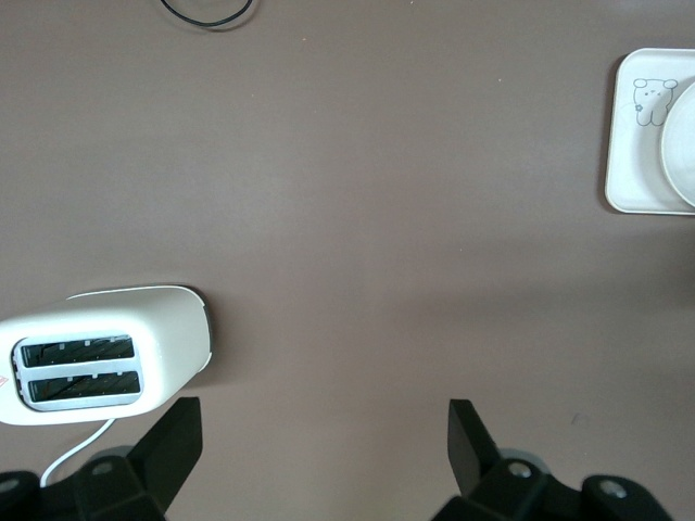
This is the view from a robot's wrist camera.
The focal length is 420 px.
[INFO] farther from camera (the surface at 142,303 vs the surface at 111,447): The surface at 111,447.
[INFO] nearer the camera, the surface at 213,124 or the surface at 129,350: The surface at 129,350.
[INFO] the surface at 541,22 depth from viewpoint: 57.4 centimeters.
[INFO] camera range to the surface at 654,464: 63.9 centimeters.
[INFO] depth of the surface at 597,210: 60.0 centimeters.
